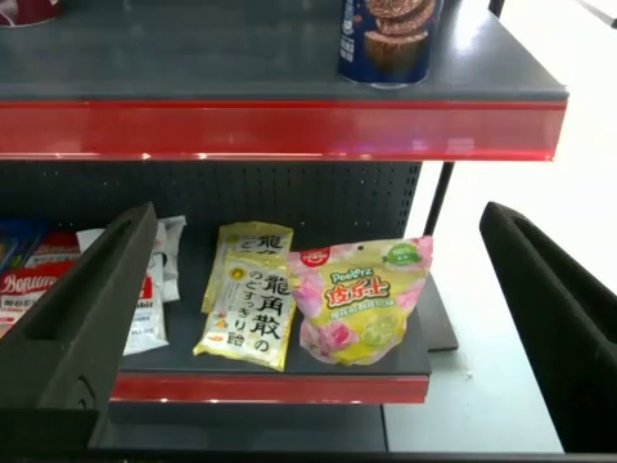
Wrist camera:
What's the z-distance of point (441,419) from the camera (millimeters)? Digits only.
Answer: 1019
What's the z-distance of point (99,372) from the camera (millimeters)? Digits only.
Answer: 84
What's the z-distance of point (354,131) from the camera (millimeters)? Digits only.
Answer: 285
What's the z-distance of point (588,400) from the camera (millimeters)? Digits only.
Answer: 82
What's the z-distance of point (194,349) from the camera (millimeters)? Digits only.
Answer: 606
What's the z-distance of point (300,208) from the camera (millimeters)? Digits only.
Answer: 783
